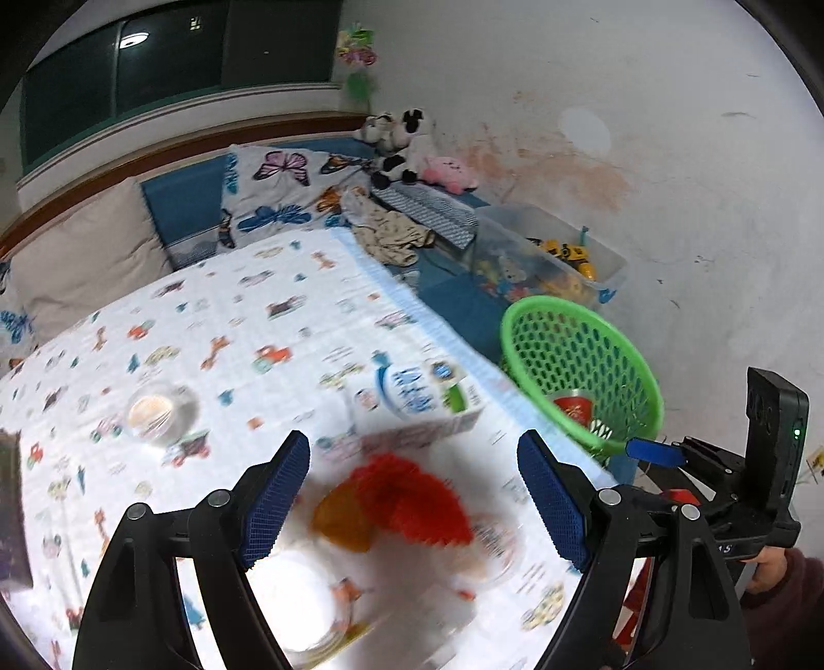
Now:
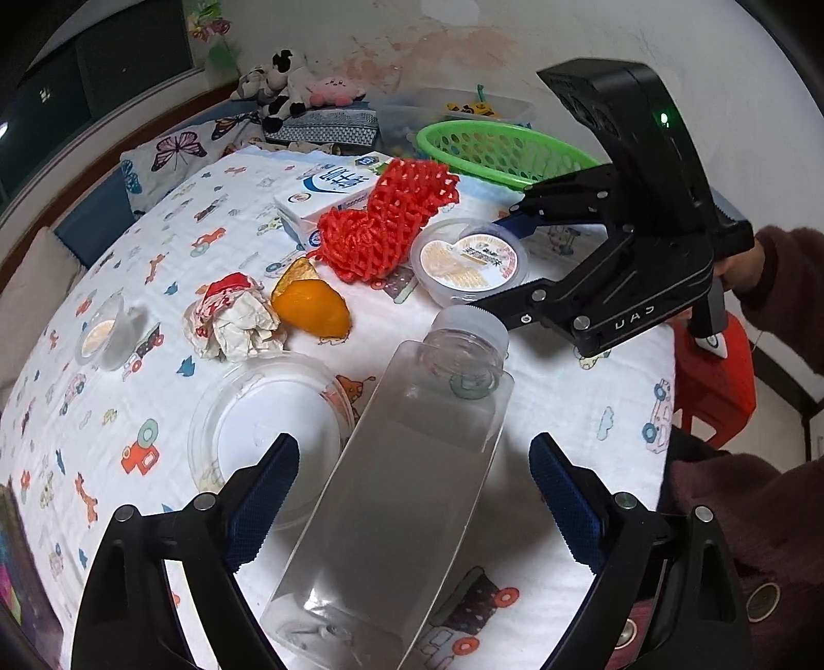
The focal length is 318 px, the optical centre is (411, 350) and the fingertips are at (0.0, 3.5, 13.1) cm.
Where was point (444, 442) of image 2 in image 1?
[400, 666]
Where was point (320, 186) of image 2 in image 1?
[390, 392]
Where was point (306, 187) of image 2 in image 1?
[377, 383]
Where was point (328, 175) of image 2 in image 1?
[402, 376]
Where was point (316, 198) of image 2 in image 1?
[381, 413]
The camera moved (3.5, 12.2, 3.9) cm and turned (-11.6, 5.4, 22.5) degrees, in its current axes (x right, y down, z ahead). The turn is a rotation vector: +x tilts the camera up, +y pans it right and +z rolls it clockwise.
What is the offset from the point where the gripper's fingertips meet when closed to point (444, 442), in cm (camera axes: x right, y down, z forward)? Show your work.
Same point in image 1: (400, 666)
Lens distortion: too large to triangulate
Estimated depth: about 12.1 cm
Right of the camera = (x - centre x) * depth / focal length = (444 - 411) * 12.1 / 318 = 1.3 cm
Down from the camera = (y - centre y) * depth / focal length = (442 - 350) * 12.1 / 318 = 3.5 cm
Offset = (right, down, depth) - fingertips = (1.3, 3.5, 12.1) - (0.0, 3.5, 13.1) = (1.3, 0.0, -1.0) cm
Is that point where the fingertips would close? yes
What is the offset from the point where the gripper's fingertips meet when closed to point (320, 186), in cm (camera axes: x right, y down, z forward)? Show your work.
Same point in image 1: (390, 392)
Lens distortion: too large to triangulate
Estimated depth: about 22.2 cm
Right of the camera: about -7.2 cm
Down from the camera: about -13.1 cm
Offset = (right, down, depth) - fingertips = (-7.2, -13.1, 22.2) - (0.0, 3.5, 13.1) = (-7.2, -16.6, 9.1) cm
Is that point where the fingertips would close? no
